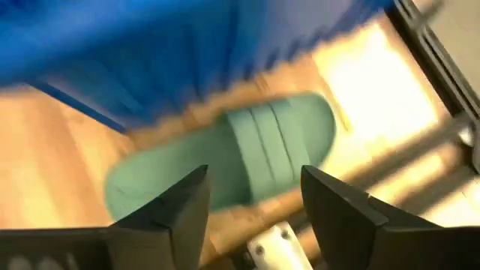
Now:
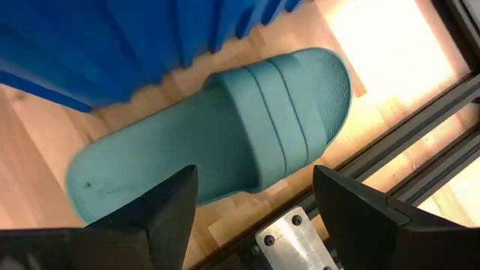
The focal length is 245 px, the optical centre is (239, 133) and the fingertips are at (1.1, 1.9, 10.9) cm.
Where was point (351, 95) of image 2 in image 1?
[336, 134]
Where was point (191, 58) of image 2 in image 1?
[206, 94]
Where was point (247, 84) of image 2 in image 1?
[247, 121]
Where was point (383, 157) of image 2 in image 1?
[366, 187]
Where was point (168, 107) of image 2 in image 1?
[185, 135]
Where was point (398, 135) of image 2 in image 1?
[381, 169]
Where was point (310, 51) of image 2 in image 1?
[304, 98]
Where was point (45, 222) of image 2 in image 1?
[84, 219]
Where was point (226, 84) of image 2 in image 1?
[231, 120]
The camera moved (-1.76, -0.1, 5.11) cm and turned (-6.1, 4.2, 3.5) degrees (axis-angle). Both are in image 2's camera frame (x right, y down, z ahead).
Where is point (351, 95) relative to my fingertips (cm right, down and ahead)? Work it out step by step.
In image 1: (336, 134)
Lens distortion: small
Without the rotation = (336, 134) rotated by (6.1, -4.2, -3.5) degrees = (315, 103)
Parallax in x = 315 − 351 = -36 px
Pixels from centre = 315 − 239 = 76 px
Depth = (focal length × move right − pixels from centre × move ahead) ÷ parallax = (245 × (-1.76) − 76 × 5.11) ÷ (-36) = (-431.2 − 388.36) ÷ (-36) = -819.56 ÷ (-36) = 22.8 cm
Right of the camera = (x − centre x) × depth ÷ focal length = (351 − 239) × 22.8 ÷ 245 = 10.4 cm
Down from the camera = (y − centre y) × depth ÷ focal length = (95 − 133) × 22.8 ÷ 245 = -3.5 cm
Offset = (right, down, depth) − fingertips = (10.4, -3.5, 22.8) − (1.1, 1.9, 10.9) = (9.3, -5.4, 11.9) cm
Would the fingertips close on that exact spot? no
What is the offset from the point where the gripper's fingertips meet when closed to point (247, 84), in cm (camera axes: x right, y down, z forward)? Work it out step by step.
In image 1: (247, 121)
Lens distortion: small
Without the rotation = (247, 121) rotated by (6.1, -4.2, -3.5) degrees = (227, 95)
Parallax in x = 227 − 247 = -20 px
Pixels from centre = 227 − 239 = -12 px
Depth = (focal length × move right − pixels from centre × move ahead) ÷ parallax = (245 × (-1.76) − (-12) × 5.11) ÷ (-20) = (-431.2 − (-61.32)) ÷ (-20) = -369.88 ÷ (-20) = 18.5 cm
Right of the camera = (x − centre x) × depth ÷ focal length = (247 − 239) × 18.5 ÷ 245 = 0.6 cm
Down from the camera = (y − centre y) × depth ÷ focal length = (84 − 133) × 18.5 ÷ 245 = -3.7 cm
Offset = (right, down, depth) − fingertips = (0.6, -3.7, 18.5) − (1.1, 1.9, 10.9) = (-0.5, -5.6, 7.6) cm
Would the fingertips close on that exact spot? no
